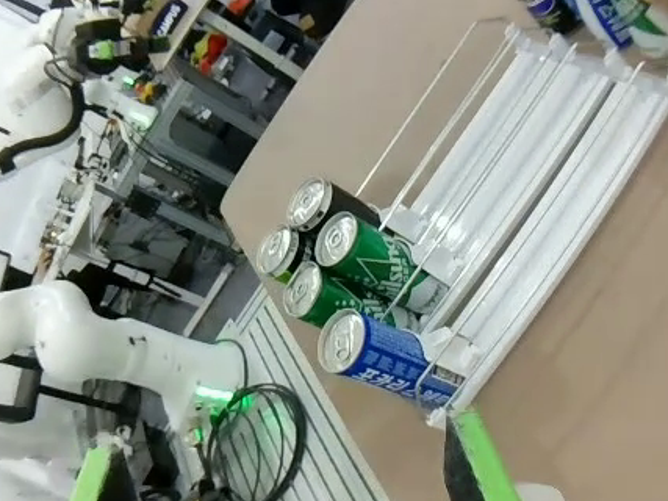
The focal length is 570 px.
**How wide is the green can @ (355, 252), so I know how far to open the claw?
A. 5.0 centimeters B. 2.8 centimeters**
A

**What's the physical length of the green can @ (355, 252)?
A. 26.2 centimeters B. 51.4 centimeters C. 13.4 centimeters**
C

**Camera distance of the rack?
A. 101.1 centimeters B. 52.6 centimeters**
B

